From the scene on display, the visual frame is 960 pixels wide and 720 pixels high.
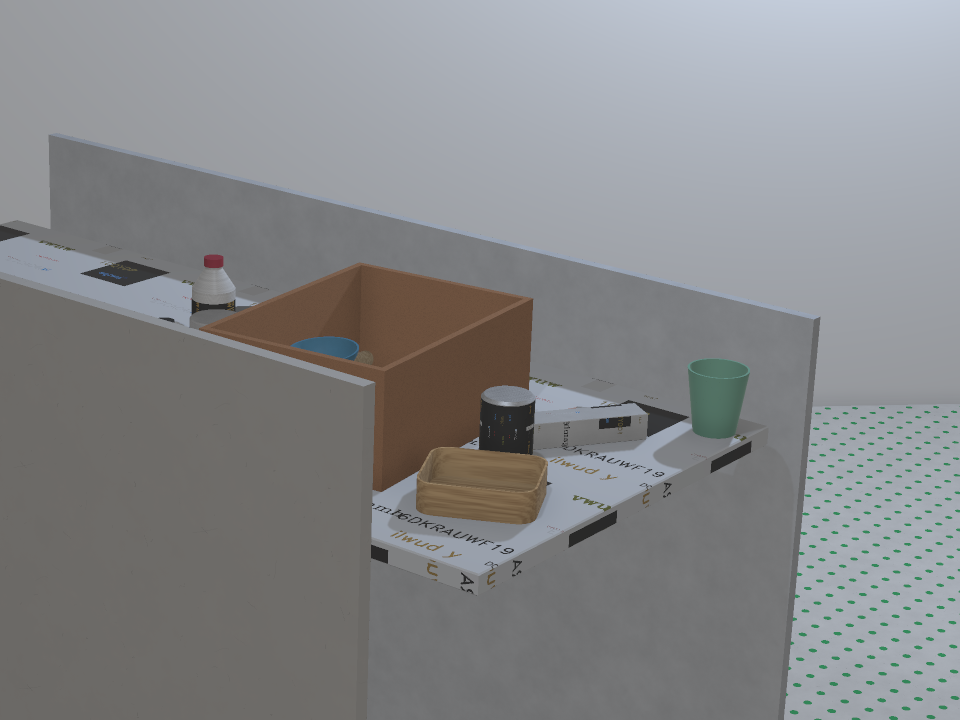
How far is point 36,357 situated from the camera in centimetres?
282.3

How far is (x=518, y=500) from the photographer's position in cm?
293.8

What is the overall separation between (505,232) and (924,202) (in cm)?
107.3

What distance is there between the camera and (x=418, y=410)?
3078 millimetres

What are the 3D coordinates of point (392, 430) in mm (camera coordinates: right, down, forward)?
(-116, 93, 3027)

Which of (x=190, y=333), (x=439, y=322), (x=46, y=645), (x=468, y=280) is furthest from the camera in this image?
(x=468, y=280)

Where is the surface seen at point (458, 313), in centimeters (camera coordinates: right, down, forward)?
(-3.2, -6.9, 336.9)

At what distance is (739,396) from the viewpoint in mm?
3258

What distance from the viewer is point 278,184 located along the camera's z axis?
5498 millimetres

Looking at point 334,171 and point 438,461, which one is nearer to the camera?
point 438,461

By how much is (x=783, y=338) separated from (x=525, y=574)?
68.0cm

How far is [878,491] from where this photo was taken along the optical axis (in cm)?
536.5

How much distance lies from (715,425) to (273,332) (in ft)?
2.12

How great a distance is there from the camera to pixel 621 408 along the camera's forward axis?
3.27 meters

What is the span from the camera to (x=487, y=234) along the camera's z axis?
18.442 ft

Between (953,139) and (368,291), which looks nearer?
(368,291)

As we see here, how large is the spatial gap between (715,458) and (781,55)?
100.70 inches
